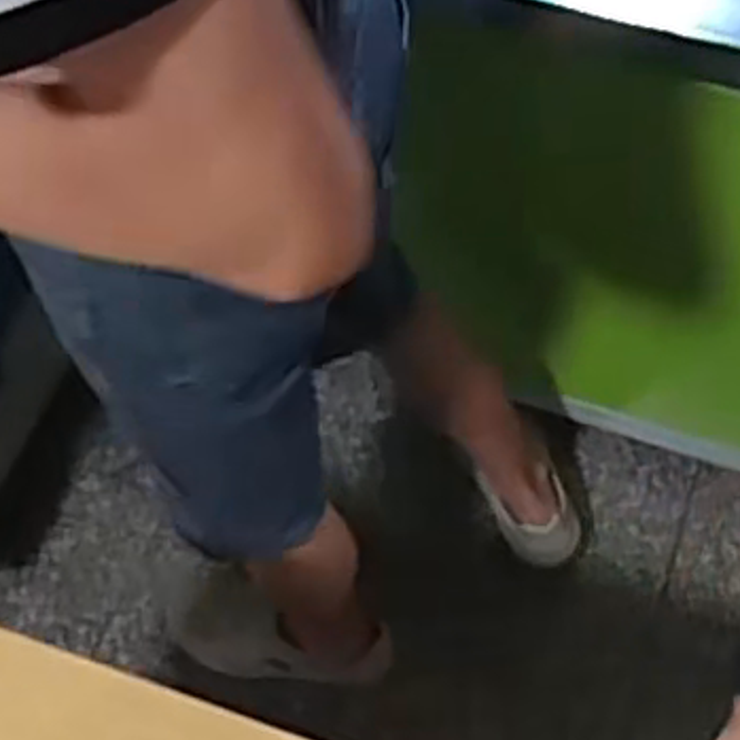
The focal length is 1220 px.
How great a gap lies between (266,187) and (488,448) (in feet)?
3.032

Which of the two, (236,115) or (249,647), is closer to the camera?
(236,115)

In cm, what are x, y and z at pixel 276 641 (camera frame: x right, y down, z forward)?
(-10.2, 30.2, 135.8)

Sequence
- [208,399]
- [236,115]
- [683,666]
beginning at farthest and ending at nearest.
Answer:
[683,666], [208,399], [236,115]

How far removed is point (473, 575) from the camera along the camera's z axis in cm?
143.3

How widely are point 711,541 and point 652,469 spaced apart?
115 millimetres

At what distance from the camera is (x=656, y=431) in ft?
4.825

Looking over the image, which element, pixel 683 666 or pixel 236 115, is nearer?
pixel 236 115

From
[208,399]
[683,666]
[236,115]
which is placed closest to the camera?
[236,115]

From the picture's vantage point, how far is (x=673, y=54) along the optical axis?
888 mm

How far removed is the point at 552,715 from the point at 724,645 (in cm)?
23.5

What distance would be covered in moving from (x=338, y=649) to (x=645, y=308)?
50.6 cm

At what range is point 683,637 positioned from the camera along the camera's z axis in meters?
1.384

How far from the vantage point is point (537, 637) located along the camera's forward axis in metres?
1.380

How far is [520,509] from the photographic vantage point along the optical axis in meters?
1.379

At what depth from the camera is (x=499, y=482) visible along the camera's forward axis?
1371mm

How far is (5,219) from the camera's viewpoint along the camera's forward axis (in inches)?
18.04

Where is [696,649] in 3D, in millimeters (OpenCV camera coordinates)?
(376, 323, 1369)

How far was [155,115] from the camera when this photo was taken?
0.401 meters

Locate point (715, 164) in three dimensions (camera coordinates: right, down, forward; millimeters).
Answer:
(309, -183, 1071)

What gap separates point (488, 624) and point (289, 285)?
99.7 cm

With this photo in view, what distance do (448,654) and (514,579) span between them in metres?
0.134
